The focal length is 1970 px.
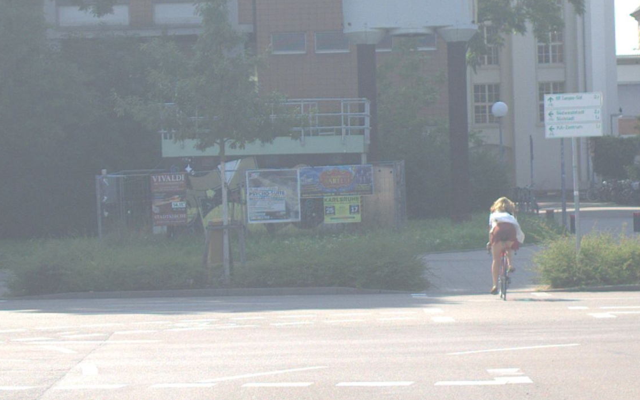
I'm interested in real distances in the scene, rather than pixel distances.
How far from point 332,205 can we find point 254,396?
3237 cm

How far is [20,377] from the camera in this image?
1606 cm

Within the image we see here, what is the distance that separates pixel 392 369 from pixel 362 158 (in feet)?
99.6

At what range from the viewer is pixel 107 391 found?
14513 mm

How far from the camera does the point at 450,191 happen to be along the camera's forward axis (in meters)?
55.6

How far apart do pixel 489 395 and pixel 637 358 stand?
3.12 m

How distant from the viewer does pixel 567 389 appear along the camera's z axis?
540 inches

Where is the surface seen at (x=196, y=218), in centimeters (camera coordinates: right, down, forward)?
(-284, 42, 4538)

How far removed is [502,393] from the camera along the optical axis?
13356mm

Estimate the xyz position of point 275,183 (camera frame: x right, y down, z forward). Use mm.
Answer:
(-1019, -379, 45021)

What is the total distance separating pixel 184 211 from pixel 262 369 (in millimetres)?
29388

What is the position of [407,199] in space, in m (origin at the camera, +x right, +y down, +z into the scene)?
(2.07, -0.02, 46.43)

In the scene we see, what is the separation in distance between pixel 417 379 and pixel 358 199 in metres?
30.4

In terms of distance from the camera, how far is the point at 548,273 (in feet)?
121

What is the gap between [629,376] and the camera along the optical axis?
14490mm

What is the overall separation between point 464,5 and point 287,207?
9.67 metres

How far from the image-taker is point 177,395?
13.9 meters

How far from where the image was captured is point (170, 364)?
56.5 ft
